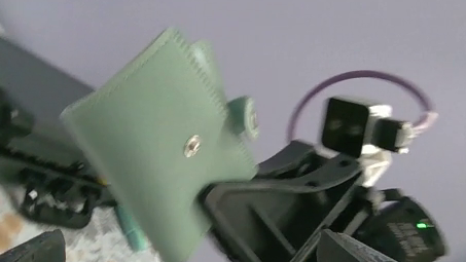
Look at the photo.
**Question:** left or right to line up w/ the sage-green card holder near (156,134)? Tell me briefly.
**Answer:** Looks like left.

**Question:** how far in front of the tool tip is the sage-green card holder near (156,134), along the approach
Tell me briefly.
**Answer:** 2.7 inches more.

